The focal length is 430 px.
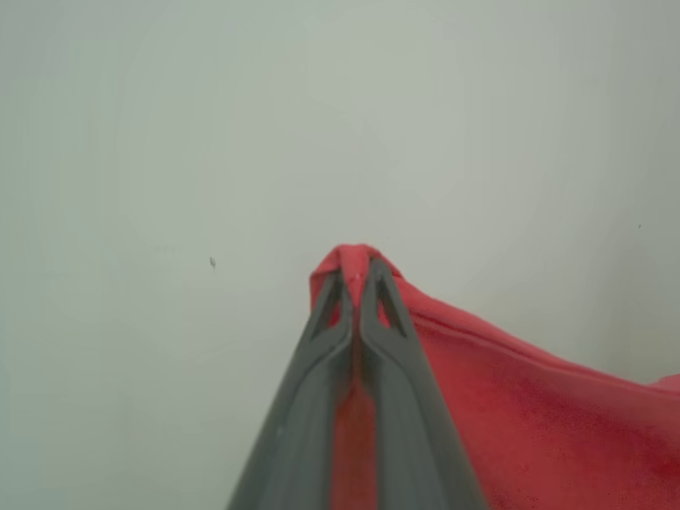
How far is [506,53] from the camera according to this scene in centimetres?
49.4

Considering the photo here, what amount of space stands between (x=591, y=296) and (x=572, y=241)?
0.103 m

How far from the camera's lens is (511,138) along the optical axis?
489 millimetres

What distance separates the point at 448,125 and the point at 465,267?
162 millimetres

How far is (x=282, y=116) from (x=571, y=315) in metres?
0.495

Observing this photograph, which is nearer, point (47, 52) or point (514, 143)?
point (47, 52)

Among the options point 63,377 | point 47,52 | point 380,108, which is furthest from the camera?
point 380,108

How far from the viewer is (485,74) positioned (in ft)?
1.561

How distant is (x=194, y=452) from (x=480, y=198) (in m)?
0.400

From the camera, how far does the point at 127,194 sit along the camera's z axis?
33.0 cm

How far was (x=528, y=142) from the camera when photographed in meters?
0.505

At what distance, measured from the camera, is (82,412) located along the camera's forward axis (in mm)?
351

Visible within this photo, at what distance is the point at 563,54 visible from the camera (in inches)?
20.83

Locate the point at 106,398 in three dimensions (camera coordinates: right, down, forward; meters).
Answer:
(-0.198, 0.122, 0.357)

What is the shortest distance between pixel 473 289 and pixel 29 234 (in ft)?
1.441

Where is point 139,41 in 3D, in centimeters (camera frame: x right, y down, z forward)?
(-14.6, -15.6, 31.1)

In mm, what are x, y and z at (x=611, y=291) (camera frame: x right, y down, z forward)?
(416, 56, 630)

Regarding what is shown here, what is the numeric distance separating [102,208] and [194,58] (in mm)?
135

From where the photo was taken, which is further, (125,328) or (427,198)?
(427,198)

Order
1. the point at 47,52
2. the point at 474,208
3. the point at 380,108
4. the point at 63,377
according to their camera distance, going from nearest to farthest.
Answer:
the point at 47,52 < the point at 63,377 < the point at 380,108 < the point at 474,208

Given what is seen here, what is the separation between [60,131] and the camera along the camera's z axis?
30.3 cm

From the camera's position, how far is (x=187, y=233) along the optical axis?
355 millimetres

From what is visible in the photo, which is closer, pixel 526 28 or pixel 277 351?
pixel 277 351
